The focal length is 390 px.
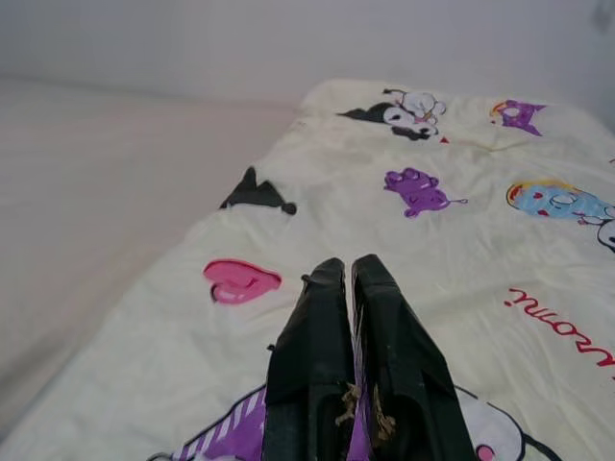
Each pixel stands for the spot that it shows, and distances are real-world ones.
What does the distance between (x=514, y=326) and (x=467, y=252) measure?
111 mm

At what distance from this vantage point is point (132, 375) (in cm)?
27.5

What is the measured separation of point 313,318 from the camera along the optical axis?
7.3cm

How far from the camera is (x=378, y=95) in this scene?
2.716 ft

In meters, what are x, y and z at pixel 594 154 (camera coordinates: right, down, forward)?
(0.488, -0.120, 0.660)

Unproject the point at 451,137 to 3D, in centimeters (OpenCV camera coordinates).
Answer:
(26.1, -15.8, 70.7)

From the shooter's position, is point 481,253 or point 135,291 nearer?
point 135,291

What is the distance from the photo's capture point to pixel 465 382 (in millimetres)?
279

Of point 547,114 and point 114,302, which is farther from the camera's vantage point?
point 547,114

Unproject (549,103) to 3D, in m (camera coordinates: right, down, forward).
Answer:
(0.495, -0.249, 0.794)

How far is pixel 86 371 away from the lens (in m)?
0.280

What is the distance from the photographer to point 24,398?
334 millimetres

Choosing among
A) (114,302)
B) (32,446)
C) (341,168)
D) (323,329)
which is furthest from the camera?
(341,168)

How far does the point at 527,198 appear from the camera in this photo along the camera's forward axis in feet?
1.755

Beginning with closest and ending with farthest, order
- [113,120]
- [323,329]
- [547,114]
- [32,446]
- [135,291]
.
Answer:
[323,329] → [32,446] → [135,291] → [547,114] → [113,120]

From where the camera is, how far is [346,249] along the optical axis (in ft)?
1.367

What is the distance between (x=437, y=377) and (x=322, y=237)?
0.365 m

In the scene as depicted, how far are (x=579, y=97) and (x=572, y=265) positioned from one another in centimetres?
58.1

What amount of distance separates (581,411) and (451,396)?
284 millimetres

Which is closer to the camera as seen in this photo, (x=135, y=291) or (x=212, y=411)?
(x=212, y=411)

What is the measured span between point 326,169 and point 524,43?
563 mm

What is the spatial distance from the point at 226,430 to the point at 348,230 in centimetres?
25.8

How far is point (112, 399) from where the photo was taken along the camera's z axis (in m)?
0.262
